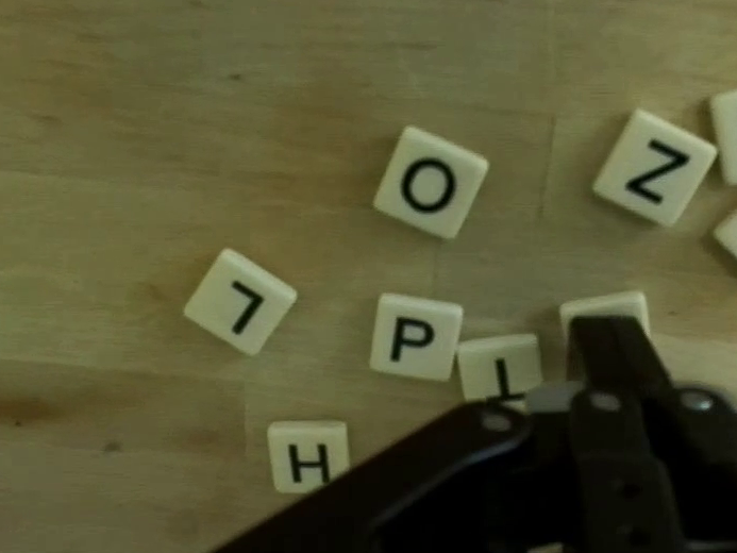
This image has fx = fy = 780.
i need the depth for the tile at column 606, row 305
A) 4 inches
B) 7 inches
C) 12 inches
=> B) 7 inches
From this vantage point, how far off is the surface at column 83, row 57?
A) 6 inches
B) 10 inches
=> A) 6 inches
Let me know the depth of the surface at column 7, row 222.
A) 15 inches
B) 7 inches
=> B) 7 inches
How far is the tile at column 606, row 305 located from the surface at column 7, row 222?
A) 18 inches
B) 8 inches
C) 5 inches
D) 12 inches
=> C) 5 inches
dist the surface at column 83, row 57 to the surface at column 621, row 85?
A) 4 inches
B) 15 inches
C) 6 inches
D) 10 inches
=> A) 4 inches
Find the depth of the surface at column 621, row 85.
A) 3 inches
B) 6 inches
C) 12 inches
D) 2 inches
=> B) 6 inches
Compare the surface at column 470, row 426 with the surface at column 625, row 244: which one is closer to the camera?
A) the surface at column 625, row 244
B) the surface at column 470, row 426
=> B) the surface at column 470, row 426
